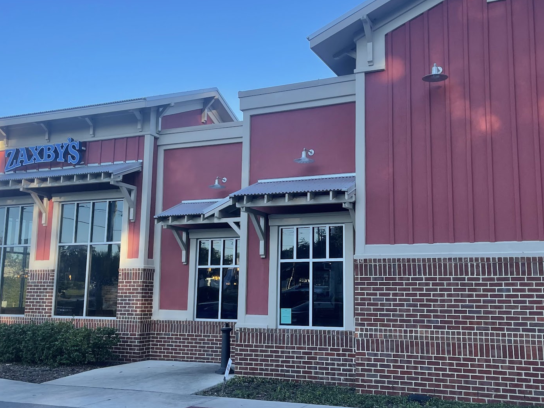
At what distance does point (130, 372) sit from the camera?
12473mm

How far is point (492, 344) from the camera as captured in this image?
9044mm

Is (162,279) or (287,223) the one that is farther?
(162,279)

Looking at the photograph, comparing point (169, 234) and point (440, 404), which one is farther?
point (169, 234)

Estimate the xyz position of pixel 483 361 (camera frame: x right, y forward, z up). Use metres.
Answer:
(3.43, 9.04, -2.55)

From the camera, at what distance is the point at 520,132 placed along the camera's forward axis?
30.8 ft

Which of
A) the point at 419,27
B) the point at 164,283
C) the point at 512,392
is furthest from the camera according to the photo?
the point at 164,283

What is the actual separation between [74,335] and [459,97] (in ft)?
32.5

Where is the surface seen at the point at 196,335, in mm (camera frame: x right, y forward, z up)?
(-1820, 13722, -3174)

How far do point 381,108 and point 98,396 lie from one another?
289 inches

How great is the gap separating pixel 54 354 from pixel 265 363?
18.0ft

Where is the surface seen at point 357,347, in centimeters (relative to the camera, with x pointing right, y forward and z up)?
(152, 1001, -256)

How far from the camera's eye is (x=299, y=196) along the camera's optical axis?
35.3 ft

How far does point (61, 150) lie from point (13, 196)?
2.29m

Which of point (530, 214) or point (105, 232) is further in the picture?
point (105, 232)

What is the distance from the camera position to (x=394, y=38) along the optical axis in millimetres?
10631

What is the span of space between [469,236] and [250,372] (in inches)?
197

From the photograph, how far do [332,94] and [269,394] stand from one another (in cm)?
601

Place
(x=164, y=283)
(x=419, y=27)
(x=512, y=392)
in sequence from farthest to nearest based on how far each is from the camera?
(x=164, y=283), (x=419, y=27), (x=512, y=392)

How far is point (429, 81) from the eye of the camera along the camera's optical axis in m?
9.94

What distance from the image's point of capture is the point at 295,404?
930 centimetres

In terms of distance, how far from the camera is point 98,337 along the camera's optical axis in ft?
44.8

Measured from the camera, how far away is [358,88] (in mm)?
10768
